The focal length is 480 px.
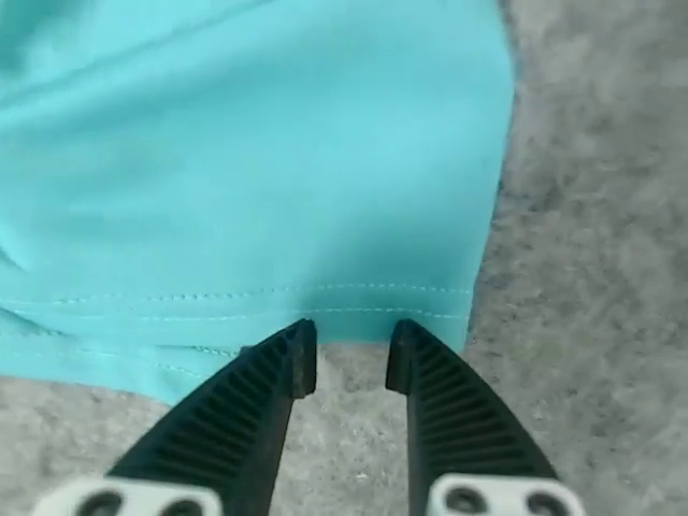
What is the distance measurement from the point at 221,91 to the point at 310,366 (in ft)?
0.23

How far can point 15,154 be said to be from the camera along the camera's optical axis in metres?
0.12

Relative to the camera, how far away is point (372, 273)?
12.6 centimetres

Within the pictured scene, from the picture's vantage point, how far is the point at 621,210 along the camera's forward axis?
0.12 metres

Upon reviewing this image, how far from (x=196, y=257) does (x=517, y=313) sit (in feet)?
0.29

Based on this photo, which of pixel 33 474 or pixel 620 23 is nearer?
pixel 620 23

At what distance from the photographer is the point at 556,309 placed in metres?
0.13

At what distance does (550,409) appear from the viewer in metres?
0.14

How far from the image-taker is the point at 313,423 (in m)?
0.14

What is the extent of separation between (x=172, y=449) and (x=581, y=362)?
0.357 feet

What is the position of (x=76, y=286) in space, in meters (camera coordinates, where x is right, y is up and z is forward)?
(-0.075, -0.008, 0.133)

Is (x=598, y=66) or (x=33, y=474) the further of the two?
(x=33, y=474)

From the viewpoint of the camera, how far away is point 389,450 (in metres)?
0.14

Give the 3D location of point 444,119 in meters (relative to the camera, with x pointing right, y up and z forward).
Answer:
(0.021, 0.032, 0.112)

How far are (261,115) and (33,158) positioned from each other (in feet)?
0.20

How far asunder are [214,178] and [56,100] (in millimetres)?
42

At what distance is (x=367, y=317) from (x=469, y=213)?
0.125 feet

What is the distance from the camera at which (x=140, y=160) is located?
0.409 ft

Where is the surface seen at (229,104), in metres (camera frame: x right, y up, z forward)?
(-0.030, 0.038, 0.119)

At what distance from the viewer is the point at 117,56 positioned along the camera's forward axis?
11.7cm
